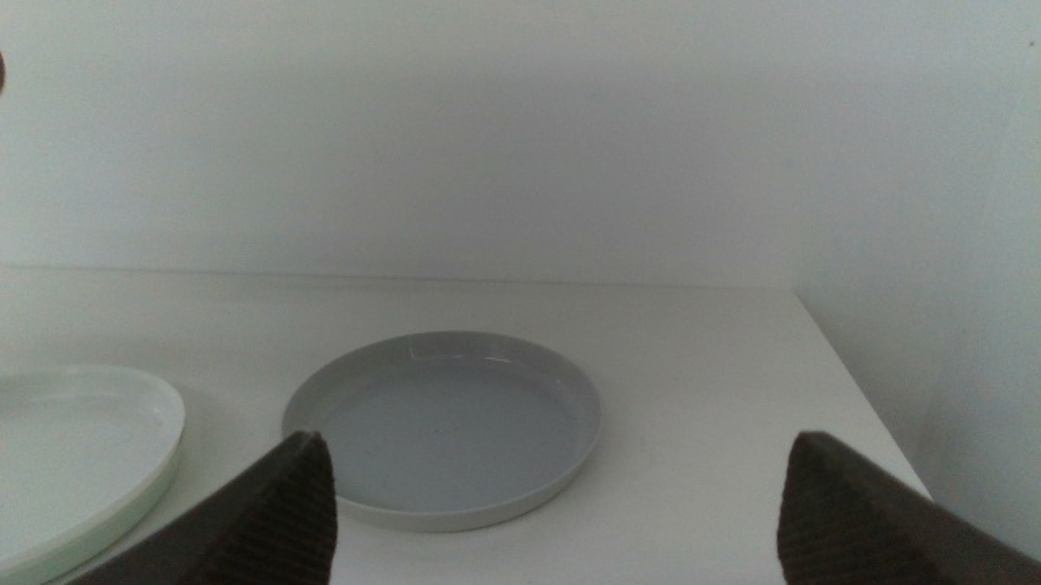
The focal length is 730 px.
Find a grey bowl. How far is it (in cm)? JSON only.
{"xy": [452, 413], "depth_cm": 46.1}
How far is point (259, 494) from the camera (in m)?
0.093
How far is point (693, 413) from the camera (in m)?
0.472
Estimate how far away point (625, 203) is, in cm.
62.2
